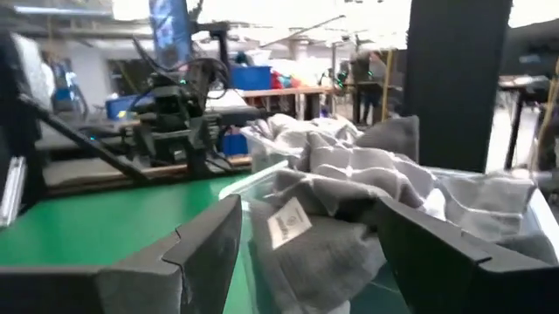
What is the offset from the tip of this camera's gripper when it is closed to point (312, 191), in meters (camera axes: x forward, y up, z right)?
(0.078, -0.004, 0.009)

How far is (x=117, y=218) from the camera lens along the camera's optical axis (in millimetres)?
547

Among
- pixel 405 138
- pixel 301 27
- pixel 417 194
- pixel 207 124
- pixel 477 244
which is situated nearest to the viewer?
pixel 477 244

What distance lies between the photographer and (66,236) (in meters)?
0.485

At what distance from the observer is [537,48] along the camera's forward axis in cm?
240.6

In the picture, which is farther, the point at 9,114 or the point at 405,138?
the point at 9,114

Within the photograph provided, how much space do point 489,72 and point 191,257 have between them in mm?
2060

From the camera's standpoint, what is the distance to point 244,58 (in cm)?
225.4

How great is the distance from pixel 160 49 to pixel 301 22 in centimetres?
386.8

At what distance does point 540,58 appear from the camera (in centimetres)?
241.3

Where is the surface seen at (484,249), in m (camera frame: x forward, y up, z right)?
(0.065, -0.021, 0.047)

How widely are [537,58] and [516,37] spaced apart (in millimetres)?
247

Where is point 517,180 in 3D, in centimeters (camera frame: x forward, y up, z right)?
(21.9, -1.8, 18.4)

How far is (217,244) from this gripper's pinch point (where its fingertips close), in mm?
43

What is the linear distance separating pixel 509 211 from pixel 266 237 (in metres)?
0.187

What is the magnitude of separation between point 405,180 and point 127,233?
479 mm

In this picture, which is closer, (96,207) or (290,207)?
(290,207)

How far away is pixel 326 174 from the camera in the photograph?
0.656 ft

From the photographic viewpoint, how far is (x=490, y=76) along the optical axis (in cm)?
164.0

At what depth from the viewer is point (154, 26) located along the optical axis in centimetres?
115.4

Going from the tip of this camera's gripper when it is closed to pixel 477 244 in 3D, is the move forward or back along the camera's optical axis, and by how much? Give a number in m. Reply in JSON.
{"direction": "back", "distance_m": 0.042}

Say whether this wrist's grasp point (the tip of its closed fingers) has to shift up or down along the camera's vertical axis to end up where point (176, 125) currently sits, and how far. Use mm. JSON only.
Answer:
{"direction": "up", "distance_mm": 81}

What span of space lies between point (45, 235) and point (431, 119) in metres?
1.998

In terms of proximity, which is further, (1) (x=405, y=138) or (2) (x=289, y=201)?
(1) (x=405, y=138)

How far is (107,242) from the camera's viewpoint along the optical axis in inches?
18.25

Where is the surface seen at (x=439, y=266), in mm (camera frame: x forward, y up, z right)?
(69, -27, 39)

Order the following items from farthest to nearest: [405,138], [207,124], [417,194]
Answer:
1. [207,124]
2. [405,138]
3. [417,194]
